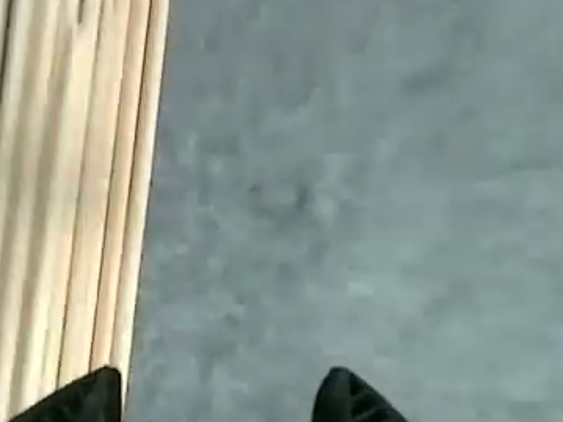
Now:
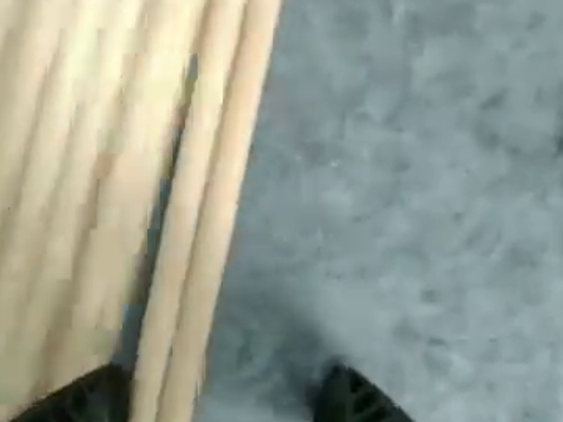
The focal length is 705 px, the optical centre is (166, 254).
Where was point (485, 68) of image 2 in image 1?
[250, 169]
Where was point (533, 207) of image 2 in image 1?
[289, 243]
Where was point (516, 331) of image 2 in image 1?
[291, 315]
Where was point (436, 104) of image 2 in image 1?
[225, 192]
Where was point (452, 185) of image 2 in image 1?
[241, 236]
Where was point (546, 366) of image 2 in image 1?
[312, 334]
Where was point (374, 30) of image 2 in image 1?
[185, 156]
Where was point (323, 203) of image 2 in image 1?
[170, 254]
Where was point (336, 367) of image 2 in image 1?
on the gripper
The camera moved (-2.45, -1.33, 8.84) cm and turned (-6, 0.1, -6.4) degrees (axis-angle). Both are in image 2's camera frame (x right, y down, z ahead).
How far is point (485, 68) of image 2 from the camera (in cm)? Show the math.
In image 1: (250, 169)
Lens distortion: small
With the camera's turn undone = (250, 169) rotated by (6, -0.1, 6.4) degrees = (264, 103)
Shift in x = 264 − 485 = -221 px
Pixels from centre = 264 − 166 = 98 px
Depth = (focal length × move right − pixels from centre × move ahead) ÷ shift = (705 × (-2.45) − 98 × 8.84) ÷ (-221) = (-1727.25 − 866.32) ÷ (-221) = -2593.57 ÷ (-221) = 11.7 cm
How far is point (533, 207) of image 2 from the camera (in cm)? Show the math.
In image 1: (289, 243)
Lens distortion: small
With the camera's turn undone = (289, 243) rotated by (6, -0.1, 6.4) degrees = (293, 183)
Shift in x = 293 − 533 = -240 px
Pixels from centre = 293 − 166 = 127 px
Depth = (focal length × move right − pixels from centre × move ahead) ÷ shift = (705 × (-2.45) − 127 × 8.84) ÷ (-240) = (-1727.25 − 1122.68) ÷ (-240) = -2849.93 ÷ (-240) = 11.9 cm
